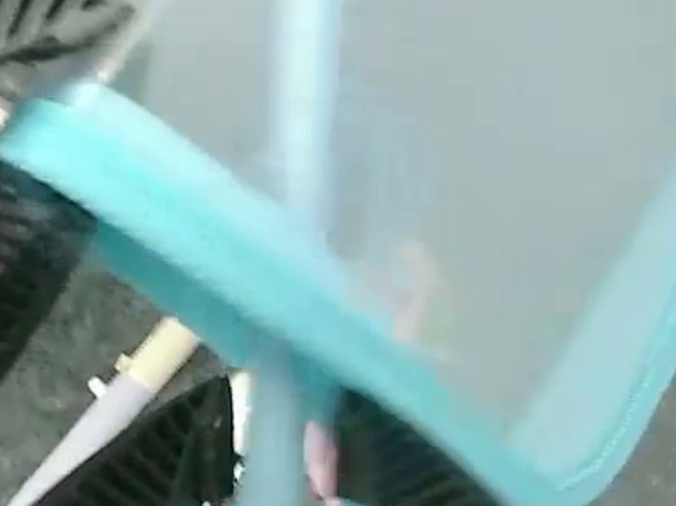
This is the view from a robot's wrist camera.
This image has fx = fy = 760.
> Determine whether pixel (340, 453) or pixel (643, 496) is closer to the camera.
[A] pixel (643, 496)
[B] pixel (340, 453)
[B] pixel (340, 453)
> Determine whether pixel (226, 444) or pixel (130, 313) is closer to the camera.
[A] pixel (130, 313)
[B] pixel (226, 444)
[B] pixel (226, 444)
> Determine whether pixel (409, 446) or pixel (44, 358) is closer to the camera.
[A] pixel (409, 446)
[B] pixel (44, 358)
[A] pixel (409, 446)
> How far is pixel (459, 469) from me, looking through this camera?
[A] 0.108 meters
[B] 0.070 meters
[A] 0.108 meters
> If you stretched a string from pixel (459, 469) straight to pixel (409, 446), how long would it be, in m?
0.009 meters
